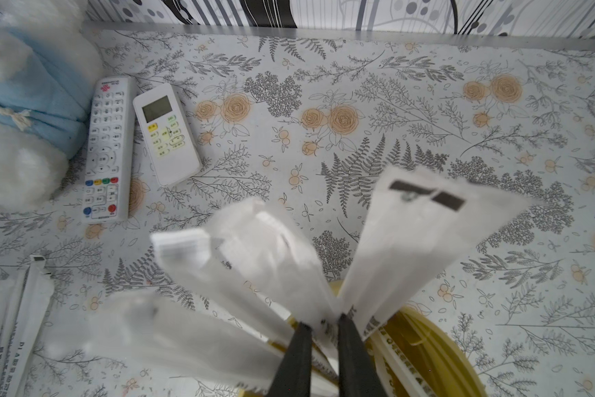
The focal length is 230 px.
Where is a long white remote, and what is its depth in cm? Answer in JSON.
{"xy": [106, 200], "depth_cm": 27.4}
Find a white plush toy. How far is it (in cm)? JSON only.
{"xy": [51, 64], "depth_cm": 24.6}
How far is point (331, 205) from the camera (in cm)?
27.7
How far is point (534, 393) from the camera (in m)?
0.229
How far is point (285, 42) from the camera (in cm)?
33.0
